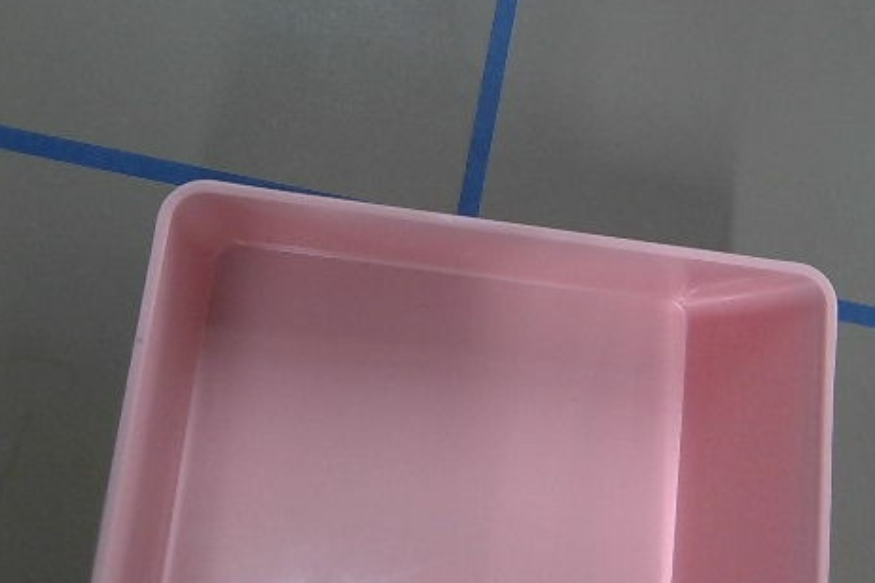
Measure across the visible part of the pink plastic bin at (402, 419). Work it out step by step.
Real size ≈ 24.7 cm
Edges: (125, 404), (831, 426)
Size in the image = √((831 − 125)² + (426 − 404)²) = 706 px
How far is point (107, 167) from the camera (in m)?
0.39
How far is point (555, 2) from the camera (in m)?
0.44
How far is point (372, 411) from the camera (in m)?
0.39
